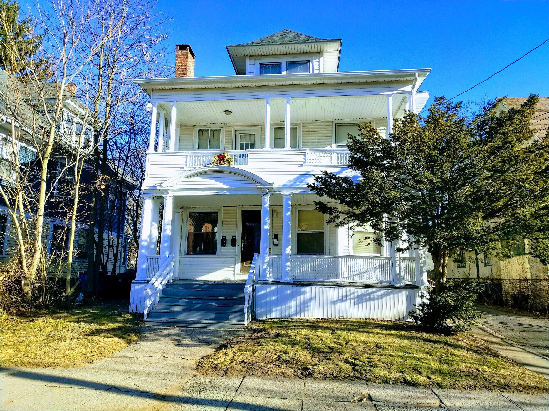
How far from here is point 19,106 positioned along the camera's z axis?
12367mm

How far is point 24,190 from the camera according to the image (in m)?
12.5

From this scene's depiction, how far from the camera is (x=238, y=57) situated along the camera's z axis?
15219mm

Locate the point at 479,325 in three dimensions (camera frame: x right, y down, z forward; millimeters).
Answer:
(5621, 3303, 9984)

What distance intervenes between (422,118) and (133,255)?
33775 millimetres

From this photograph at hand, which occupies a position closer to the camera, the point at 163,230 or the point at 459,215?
the point at 459,215

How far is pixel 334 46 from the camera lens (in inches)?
571

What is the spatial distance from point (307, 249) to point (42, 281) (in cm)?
825

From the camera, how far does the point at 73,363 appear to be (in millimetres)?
6047

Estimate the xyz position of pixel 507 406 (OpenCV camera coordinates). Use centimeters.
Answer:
(293, 253, 458)

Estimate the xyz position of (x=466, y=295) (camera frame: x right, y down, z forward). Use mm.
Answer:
(4226, 1992, 8031)

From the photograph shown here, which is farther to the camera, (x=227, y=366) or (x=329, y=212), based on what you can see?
(x=329, y=212)

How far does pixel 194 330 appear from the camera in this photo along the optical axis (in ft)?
29.3

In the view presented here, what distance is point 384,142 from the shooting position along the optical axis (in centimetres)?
867

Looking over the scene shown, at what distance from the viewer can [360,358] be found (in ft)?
20.6

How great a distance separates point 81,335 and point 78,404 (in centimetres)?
369

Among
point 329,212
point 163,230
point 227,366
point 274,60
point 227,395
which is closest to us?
point 227,395

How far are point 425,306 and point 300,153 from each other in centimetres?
590

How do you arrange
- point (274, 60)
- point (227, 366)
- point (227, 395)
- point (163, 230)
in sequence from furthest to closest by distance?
point (274, 60)
point (163, 230)
point (227, 366)
point (227, 395)

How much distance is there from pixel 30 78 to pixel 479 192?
12.5m

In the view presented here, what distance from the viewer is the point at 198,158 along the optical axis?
11984 millimetres

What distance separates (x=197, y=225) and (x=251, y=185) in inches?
141

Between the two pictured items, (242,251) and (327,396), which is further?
(242,251)
